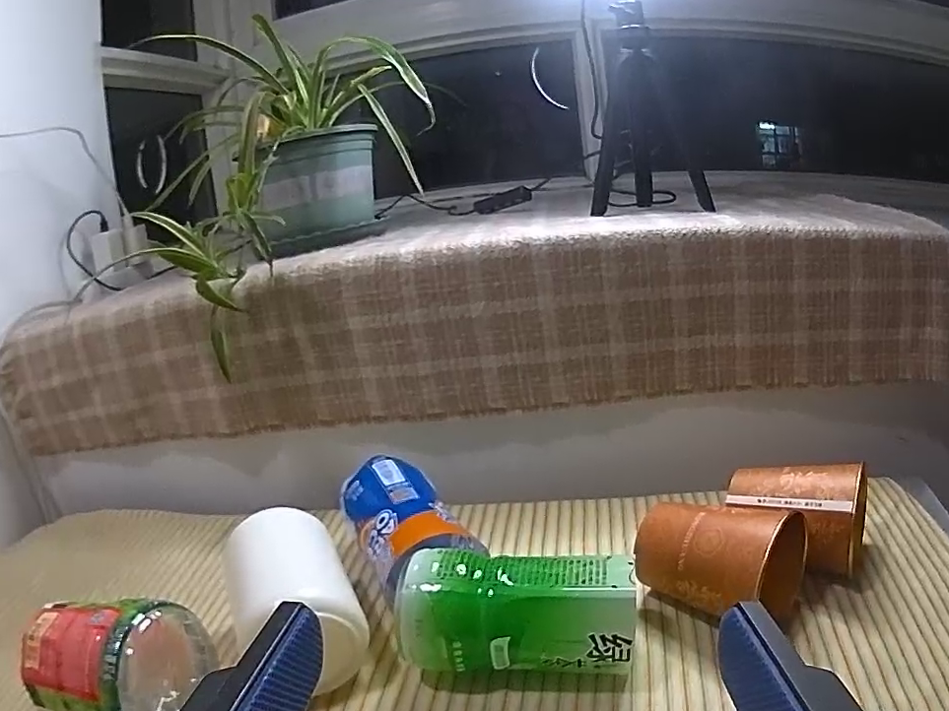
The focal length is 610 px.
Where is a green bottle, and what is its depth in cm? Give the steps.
Position in the image: (469, 611)
Opposite edges: (395, 609), (635, 613)
Span in pixels = √((635 − 395)² + (613 − 609)²) = 240 px
Actual span ≈ 11.3 cm
Depth = focal length × actual span ÷ span in pixels = 610 × 11.3 ÷ 240 = 28.7 cm
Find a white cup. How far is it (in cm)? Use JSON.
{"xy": [283, 553], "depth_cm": 29.9}
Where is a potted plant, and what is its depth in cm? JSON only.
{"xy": [299, 179], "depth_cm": 49.6}
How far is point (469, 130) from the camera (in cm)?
106.4
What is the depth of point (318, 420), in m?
0.478
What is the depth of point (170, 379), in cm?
46.4
